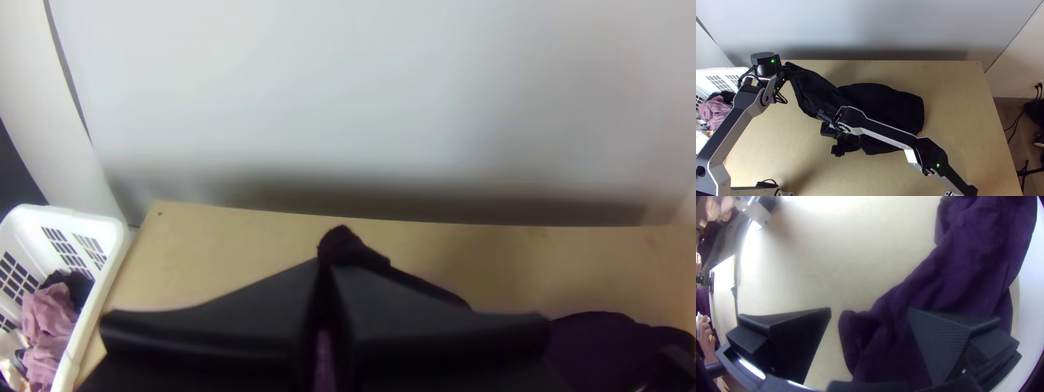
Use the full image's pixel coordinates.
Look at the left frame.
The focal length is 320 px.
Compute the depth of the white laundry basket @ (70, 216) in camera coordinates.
404 millimeters
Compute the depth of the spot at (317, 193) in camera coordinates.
689 millimeters
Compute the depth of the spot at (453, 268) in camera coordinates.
391 millimeters
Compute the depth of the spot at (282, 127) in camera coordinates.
581 millimeters
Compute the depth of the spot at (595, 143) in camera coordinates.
525 millimeters
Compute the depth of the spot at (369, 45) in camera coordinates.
460 millimeters
